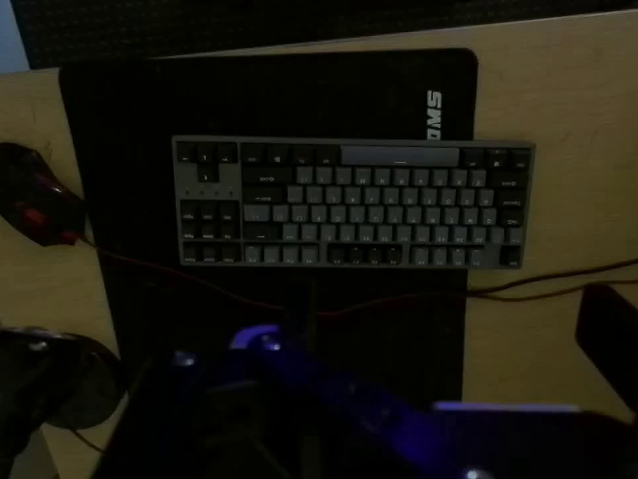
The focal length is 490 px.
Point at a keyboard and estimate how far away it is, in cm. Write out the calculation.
Location: (290, 201)
Opposite edges: (175, 200), (528, 207)
Apparent size = √((528 - 175)² + (207 - 200)²) = 353 px
Real size ≈ 35.9 cm
Depth = focal length × real size / apparent size = 490 × 35.9 / 353 = 49.8 cm
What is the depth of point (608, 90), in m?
0.485
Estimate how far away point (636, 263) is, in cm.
54.9
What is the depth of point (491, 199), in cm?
49.3
